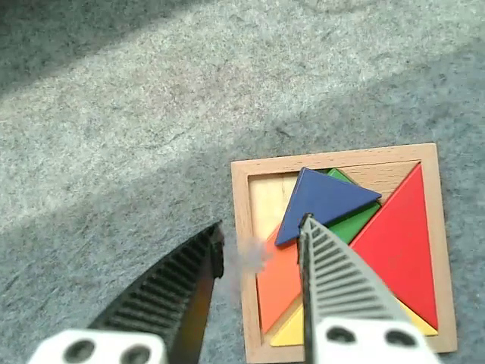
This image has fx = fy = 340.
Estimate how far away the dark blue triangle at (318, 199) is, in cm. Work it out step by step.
Physical size: about 3.3 cm
Edge pixels: (304, 168), (329, 222)
Size in the image = sqrt((329 - 304)^2 + (222 - 168)^2) = 60 px
Depth = focal length * physical size / size in the image = 340 * 3.3 / 60 = 18.7 cm
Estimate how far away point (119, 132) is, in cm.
22.2
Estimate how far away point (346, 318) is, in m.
0.08
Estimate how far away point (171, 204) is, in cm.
21.7
